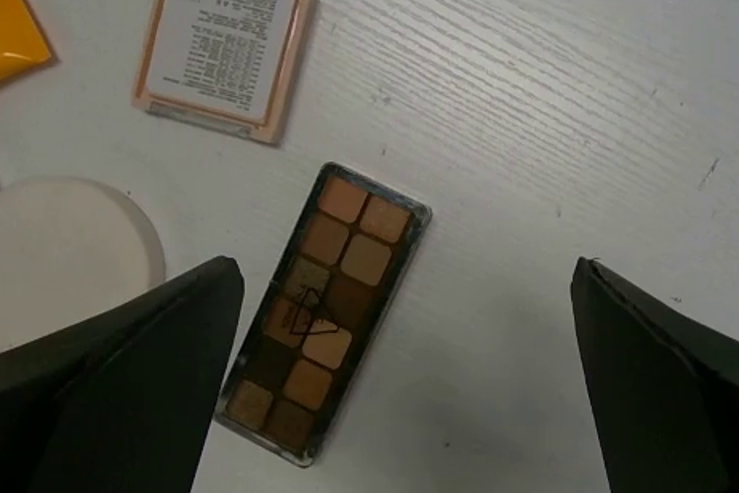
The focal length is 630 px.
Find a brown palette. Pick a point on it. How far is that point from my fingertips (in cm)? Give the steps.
Where the fingertips would meet: pixel (405, 274), depth ≈ 14.9 cm
Brown palette: pixel (325, 309), depth ≈ 27.8 cm
Ahead = object depth - fingertip depth = 27.8 - 14.9 = 12.9 cm
Right of the fingertips ≈ -4.1 cm
Down from the fingertips ≈ 3.0 cm
Distance = √(ahead² + right² + down²) = √(12.9² + (-4.1)² + 3.0²) = 13.9 cm
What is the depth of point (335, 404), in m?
0.280
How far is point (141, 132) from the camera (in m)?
0.294
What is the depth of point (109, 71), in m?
0.295
